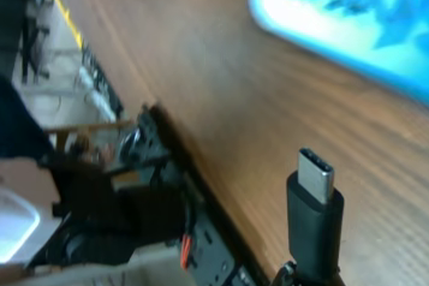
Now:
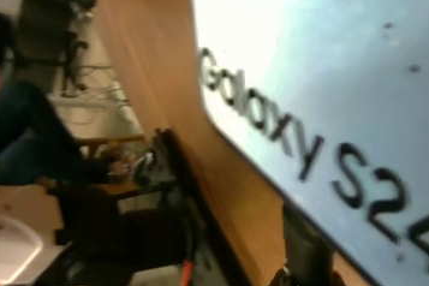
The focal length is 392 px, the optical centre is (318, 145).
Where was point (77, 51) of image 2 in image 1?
[37, 36]
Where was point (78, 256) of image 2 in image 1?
[77, 230]
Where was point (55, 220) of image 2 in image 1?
[52, 193]
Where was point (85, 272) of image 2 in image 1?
[85, 247]
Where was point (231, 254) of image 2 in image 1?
[231, 227]
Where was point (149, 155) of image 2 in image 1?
[137, 132]
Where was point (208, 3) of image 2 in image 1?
out of view
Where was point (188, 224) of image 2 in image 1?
[184, 198]
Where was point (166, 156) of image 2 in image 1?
[156, 131]
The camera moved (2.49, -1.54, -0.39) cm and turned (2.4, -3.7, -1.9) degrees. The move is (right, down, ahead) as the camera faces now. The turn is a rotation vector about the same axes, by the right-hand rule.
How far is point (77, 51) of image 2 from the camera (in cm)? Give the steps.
In image 1: (37, 36)
Lens distortion: small
With the camera's turn undone = (37, 36) rotated by (-2.4, 3.7, 1.9) degrees = (80, 49)
Shift in x = 80 - 77 = 3 px, too small to triangulate
Depth ≈ 364.7 cm
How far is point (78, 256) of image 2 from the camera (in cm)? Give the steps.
In image 1: (77, 230)
Lens distortion: small
With the camera's turn undone = (77, 230) rotated by (-2.4, 3.7, 1.9) degrees = (106, 236)
Shift in x = 106 - 78 = 28 px
Pixels from centre = 106 - 318 = -212 px
Depth = (focal length · move right - pixels from centre · move ahead) / shift = (392 · 2.49 - (-212) · (-0.39)) / 28 = (976.08 - 82.68) / 28 = 893.4 / 28 = 31.9 cm
